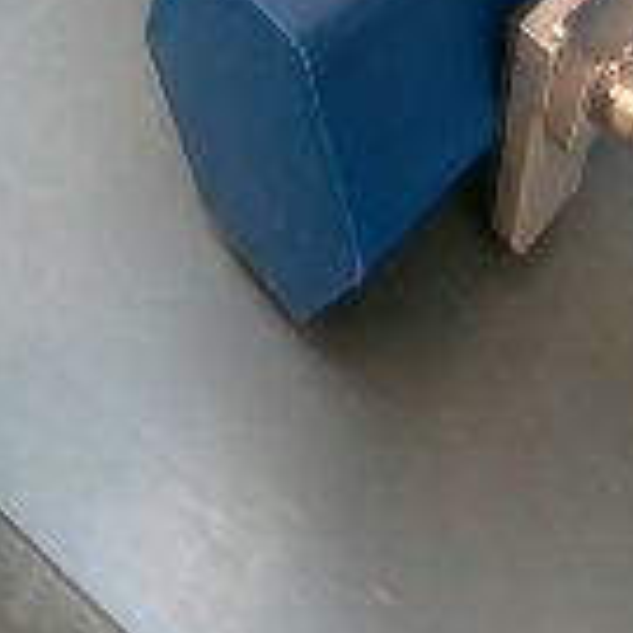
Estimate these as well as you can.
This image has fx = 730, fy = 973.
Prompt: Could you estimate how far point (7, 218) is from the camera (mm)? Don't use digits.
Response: One hundred forty-three millimetres.

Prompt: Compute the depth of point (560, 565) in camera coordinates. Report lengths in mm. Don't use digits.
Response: One hundred fourteen millimetres.

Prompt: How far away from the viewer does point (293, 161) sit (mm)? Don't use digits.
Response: One hundred one millimetres.

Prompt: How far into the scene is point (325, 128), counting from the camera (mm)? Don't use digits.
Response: Ninety-two millimetres.

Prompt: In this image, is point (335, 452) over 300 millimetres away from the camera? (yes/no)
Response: No.

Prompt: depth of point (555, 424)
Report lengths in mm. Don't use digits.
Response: One hundred twenty-three millimetres.

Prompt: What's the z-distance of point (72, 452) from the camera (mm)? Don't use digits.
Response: One hundred twenty-three millimetres.

